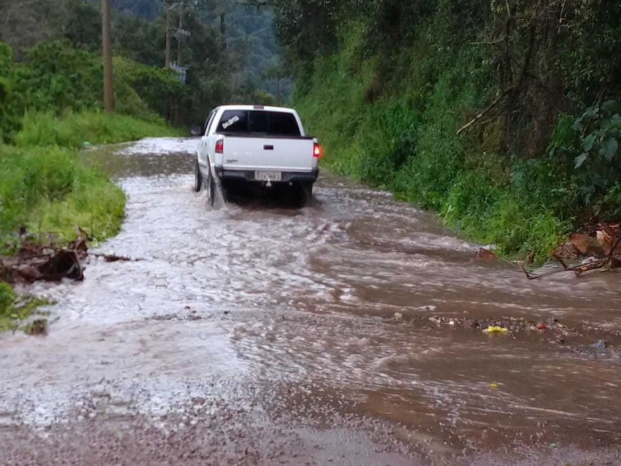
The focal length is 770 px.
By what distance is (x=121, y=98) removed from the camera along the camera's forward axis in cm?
4193

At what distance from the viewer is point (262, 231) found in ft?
35.6

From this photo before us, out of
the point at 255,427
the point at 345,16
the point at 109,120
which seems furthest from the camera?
the point at 109,120

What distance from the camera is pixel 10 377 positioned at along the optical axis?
4976mm

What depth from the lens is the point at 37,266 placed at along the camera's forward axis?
7.50m

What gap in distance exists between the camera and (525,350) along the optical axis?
574cm

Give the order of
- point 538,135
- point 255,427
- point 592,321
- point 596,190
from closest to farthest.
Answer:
1. point 255,427
2. point 592,321
3. point 596,190
4. point 538,135

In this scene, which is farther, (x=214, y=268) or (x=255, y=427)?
(x=214, y=268)

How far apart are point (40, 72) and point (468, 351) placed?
30970 mm

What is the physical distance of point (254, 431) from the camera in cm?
421

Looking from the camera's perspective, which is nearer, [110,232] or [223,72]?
[110,232]

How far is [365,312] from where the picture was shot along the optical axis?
6.79m

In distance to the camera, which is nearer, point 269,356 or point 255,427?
point 255,427

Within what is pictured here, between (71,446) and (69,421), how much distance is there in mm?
328

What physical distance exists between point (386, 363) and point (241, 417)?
4.49 ft

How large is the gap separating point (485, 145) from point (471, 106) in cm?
81

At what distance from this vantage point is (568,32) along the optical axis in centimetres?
1123

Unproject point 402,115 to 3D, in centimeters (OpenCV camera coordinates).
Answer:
(218, -280, 1825)

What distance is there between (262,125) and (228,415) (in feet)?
31.5

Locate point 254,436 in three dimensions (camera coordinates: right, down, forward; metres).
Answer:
(-0.30, 1.10, 4.15)

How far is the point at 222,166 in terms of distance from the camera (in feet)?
40.3

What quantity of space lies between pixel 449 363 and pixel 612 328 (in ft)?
5.84

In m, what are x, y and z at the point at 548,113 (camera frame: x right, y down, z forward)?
(3.70, -1.86, 11.91)
